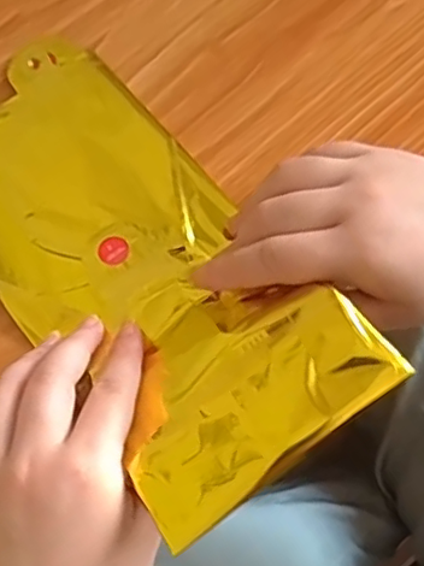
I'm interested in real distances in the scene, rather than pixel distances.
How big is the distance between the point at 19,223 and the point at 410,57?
226 millimetres

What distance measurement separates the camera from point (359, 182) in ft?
1.018

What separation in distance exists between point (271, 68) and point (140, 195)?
0.101 m

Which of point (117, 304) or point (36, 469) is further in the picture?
point (117, 304)

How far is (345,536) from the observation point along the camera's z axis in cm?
50.9

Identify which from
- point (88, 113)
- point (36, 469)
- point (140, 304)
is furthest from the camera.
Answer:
point (88, 113)

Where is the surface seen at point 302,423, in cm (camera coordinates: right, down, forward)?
(3.8, 5.9, 27.8)

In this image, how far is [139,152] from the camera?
0.382m

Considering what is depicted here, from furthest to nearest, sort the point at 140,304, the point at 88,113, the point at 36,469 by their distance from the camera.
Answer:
the point at 88,113, the point at 140,304, the point at 36,469

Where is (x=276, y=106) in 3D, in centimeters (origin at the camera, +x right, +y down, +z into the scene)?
(3.6, -9.2, 38.4)

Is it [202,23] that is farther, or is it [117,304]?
[202,23]

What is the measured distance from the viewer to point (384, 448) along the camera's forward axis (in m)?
0.516

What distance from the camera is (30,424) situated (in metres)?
0.297

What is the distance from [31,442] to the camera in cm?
29.2

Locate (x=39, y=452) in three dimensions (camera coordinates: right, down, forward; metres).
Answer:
(-0.071, 0.071, 0.288)

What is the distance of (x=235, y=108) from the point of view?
38.8cm

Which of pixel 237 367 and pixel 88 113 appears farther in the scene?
pixel 88 113

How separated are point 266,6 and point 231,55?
0.117ft

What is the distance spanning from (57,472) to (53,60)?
230 millimetres

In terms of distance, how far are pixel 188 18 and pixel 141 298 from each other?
0.163 meters

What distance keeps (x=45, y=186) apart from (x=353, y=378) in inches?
7.75

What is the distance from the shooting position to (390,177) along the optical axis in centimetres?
31.3

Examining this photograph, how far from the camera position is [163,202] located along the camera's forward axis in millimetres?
369
